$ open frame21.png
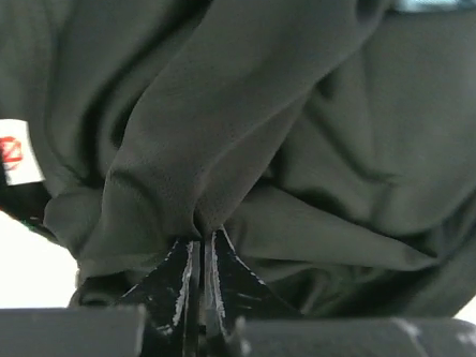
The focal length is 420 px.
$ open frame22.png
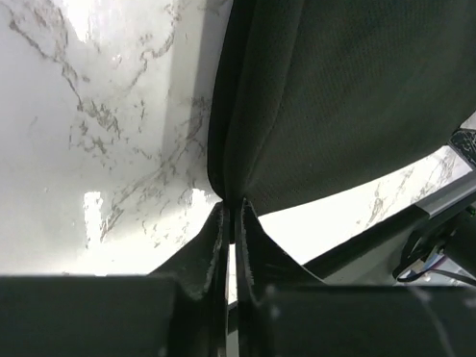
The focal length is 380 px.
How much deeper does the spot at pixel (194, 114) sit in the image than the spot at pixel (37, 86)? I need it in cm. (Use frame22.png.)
3.6 cm.
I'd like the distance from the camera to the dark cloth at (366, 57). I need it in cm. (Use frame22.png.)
16.1 cm.
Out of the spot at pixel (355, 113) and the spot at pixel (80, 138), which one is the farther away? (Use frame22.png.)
The spot at pixel (355, 113).
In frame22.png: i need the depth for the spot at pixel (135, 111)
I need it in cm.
11.5 cm.
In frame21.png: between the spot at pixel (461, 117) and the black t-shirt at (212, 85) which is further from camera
The spot at pixel (461, 117).
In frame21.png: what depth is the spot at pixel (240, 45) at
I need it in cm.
13.2 cm.
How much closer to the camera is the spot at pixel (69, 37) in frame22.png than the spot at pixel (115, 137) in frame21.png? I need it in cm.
6.0 cm.
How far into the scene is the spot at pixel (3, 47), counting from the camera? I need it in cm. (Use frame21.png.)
15.3 cm.
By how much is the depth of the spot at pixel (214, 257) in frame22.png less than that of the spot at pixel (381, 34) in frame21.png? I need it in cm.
6.4 cm.
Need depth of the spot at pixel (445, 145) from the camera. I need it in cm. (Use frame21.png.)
16.8 cm.
